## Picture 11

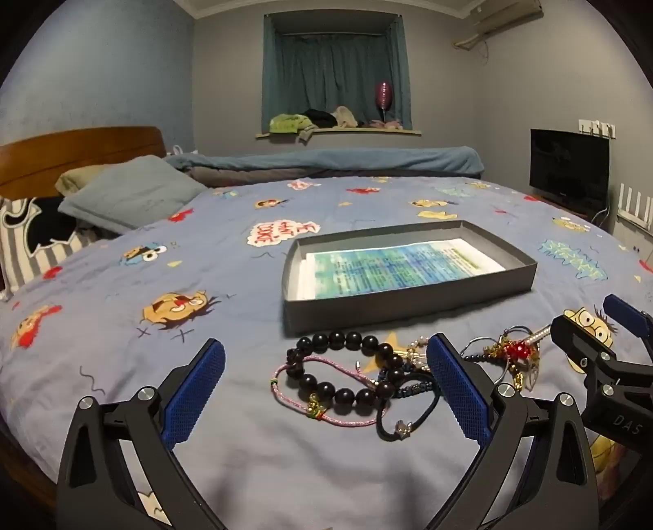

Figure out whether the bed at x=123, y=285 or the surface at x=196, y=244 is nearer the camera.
the bed at x=123, y=285
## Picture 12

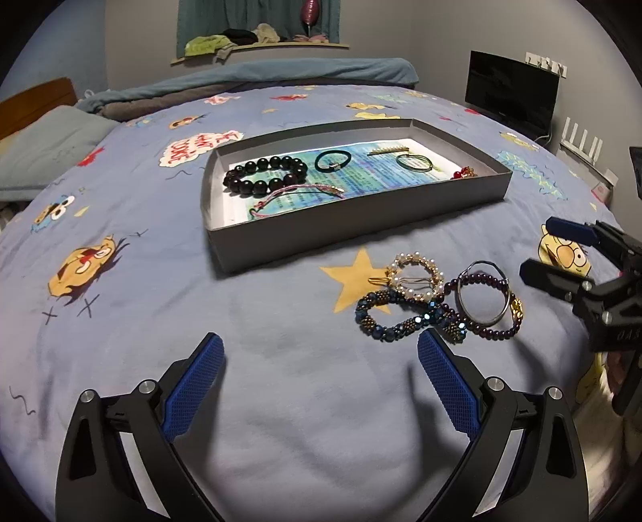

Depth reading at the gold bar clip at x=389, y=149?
295 mm
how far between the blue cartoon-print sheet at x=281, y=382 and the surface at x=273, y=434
28 mm
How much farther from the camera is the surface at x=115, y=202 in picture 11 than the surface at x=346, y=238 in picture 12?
418 mm
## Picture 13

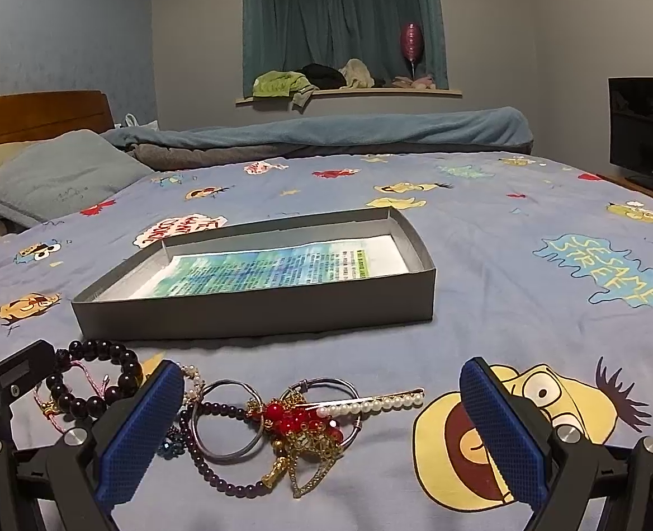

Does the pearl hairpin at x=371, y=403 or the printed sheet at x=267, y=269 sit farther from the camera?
the printed sheet
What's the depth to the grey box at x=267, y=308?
224 mm
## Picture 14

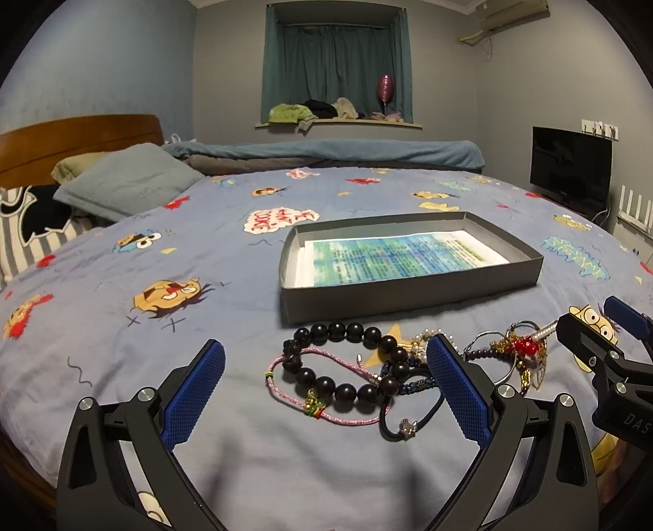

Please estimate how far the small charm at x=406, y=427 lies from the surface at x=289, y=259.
223 mm
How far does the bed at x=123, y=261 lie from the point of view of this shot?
345 mm
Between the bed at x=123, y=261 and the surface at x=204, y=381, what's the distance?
417 mm
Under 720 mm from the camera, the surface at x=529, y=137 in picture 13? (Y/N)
N
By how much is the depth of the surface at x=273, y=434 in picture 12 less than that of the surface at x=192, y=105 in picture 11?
1765 mm
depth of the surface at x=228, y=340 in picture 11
220 mm
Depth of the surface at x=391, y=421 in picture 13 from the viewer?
161 mm
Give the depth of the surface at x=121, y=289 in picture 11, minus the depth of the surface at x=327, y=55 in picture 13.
-2233 mm
